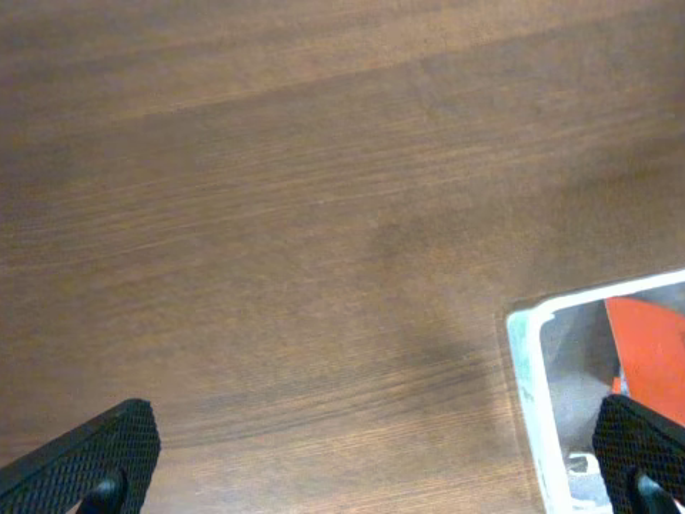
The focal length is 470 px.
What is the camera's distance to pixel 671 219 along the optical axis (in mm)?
342

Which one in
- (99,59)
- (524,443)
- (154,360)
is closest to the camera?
(524,443)

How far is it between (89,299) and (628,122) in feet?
1.500

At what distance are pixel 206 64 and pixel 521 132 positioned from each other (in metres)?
0.266

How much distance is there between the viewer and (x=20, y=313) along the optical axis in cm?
39.5

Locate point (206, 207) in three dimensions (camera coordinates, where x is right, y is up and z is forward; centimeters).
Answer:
(-10.9, 4.0, 38.5)

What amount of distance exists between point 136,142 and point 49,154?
7.5 cm

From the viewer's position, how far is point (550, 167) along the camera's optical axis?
35.6 cm

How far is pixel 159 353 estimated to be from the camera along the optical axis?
379 mm

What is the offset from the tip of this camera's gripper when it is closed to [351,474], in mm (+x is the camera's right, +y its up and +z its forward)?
(0, -132, 258)

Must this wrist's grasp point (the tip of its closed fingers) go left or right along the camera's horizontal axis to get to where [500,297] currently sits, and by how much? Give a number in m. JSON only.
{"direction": "right", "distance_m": 0.116}

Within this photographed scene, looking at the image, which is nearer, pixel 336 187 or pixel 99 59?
pixel 336 187

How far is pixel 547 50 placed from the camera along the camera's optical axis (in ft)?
1.196

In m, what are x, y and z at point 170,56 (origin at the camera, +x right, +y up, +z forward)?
(-0.143, 0.168, 0.401)

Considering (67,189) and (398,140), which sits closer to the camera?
(398,140)

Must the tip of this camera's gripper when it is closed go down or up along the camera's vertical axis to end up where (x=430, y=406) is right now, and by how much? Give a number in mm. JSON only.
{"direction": "down", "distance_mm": 80}

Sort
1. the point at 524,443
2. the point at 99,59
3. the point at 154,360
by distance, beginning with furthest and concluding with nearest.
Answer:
1. the point at 99,59
2. the point at 154,360
3. the point at 524,443

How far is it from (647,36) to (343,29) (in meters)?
0.250

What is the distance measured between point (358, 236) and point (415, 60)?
15.2cm

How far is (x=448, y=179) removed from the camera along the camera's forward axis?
0.364 m

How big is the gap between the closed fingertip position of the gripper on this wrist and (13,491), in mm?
59

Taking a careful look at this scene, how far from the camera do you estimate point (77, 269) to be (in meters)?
0.393

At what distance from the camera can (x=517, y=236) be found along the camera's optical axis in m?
0.354

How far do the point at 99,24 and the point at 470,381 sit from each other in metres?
0.427

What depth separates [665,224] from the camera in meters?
0.342

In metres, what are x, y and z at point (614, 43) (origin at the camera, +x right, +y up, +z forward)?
(0.222, 0.175, 0.359)

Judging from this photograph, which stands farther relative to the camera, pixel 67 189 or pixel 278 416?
pixel 67 189
